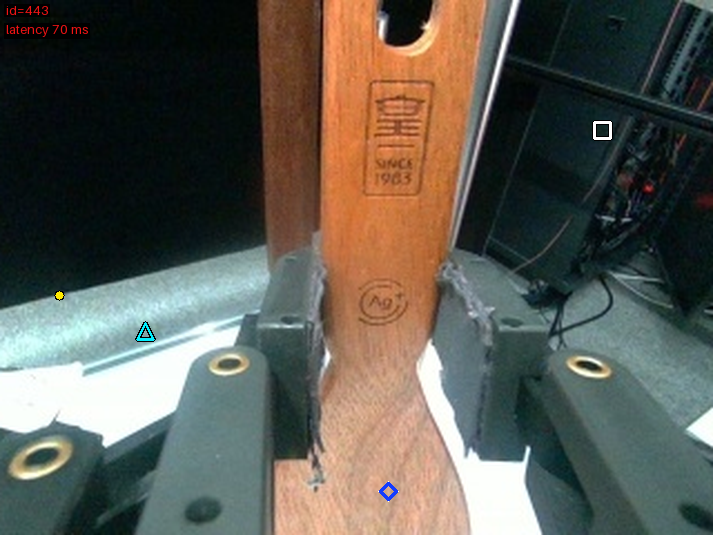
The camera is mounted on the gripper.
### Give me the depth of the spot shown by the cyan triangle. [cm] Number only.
129

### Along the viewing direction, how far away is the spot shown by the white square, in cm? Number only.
134

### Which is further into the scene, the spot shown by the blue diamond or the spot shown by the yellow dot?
spot shown by the yellow dot

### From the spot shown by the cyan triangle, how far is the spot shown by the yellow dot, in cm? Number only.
24

